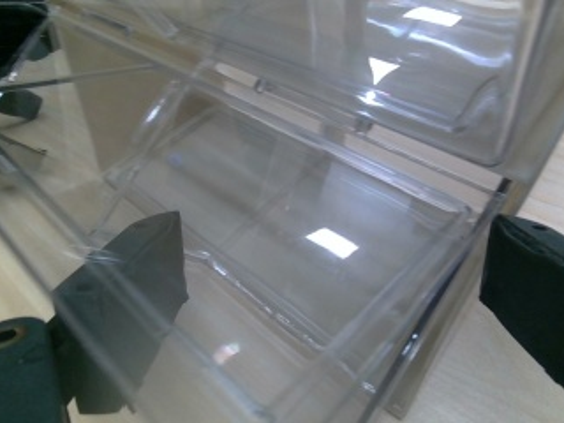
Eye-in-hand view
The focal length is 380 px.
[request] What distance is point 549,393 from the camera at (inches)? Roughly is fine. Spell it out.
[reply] Seven inches.
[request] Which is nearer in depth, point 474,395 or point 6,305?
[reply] Point 474,395.
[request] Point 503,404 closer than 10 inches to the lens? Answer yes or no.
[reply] Yes.
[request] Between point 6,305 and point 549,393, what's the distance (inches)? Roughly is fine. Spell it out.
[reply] Twelve inches.
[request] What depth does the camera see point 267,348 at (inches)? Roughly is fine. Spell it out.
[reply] Eight inches.
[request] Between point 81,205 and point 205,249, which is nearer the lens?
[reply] Point 205,249.
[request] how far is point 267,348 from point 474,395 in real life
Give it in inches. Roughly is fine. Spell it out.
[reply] Four inches.
